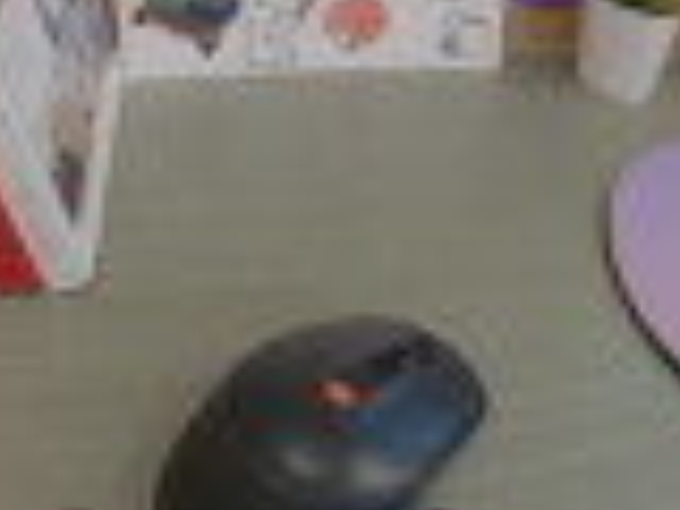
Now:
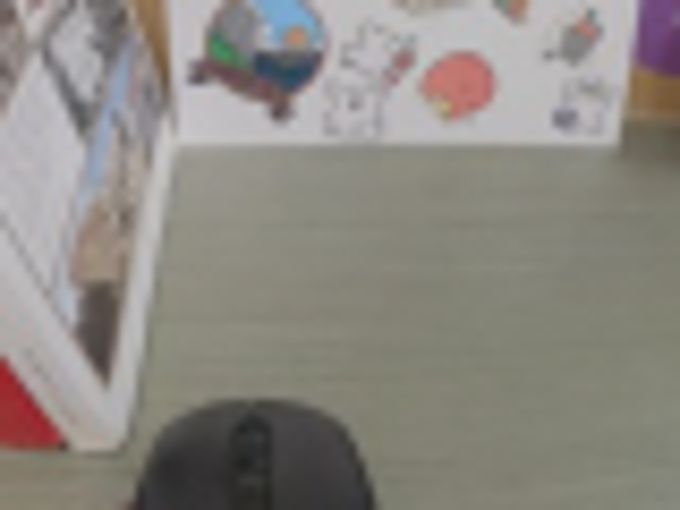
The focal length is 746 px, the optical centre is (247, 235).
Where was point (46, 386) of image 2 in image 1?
[28, 218]
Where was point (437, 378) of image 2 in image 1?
[345, 228]
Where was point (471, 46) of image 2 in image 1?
out of view
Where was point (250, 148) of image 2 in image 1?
[183, 79]
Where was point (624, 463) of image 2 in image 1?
[508, 285]
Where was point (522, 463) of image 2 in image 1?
[419, 284]
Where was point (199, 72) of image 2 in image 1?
[140, 15]
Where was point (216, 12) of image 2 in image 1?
out of view
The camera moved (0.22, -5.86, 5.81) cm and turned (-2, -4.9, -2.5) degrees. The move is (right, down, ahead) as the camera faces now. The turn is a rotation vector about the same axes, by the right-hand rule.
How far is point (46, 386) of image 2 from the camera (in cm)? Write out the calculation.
Same point in image 1: (28, 218)
Lens distortion: too large to triangulate
Depth by eye ≈ 19.9 cm
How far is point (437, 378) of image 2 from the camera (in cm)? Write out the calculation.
Same point in image 1: (345, 228)
Lens distortion: small
With the camera's turn undone = (345, 228) rotated by (2, 4.9, 2.5) degrees = (412, 207)
Disparity in y = 207 - 378 = -171 px
Pixels from centre = 207 - 235 = -28 px
Depth = (focal length · move down - pixels from centre · move ahead) / disparity = (746 · (-5.86) - (-28) · 5.81) / (-171) = (-4371.56 - (-162.68)) / (-171) = -4208.88 / (-171) = 24.6 cm
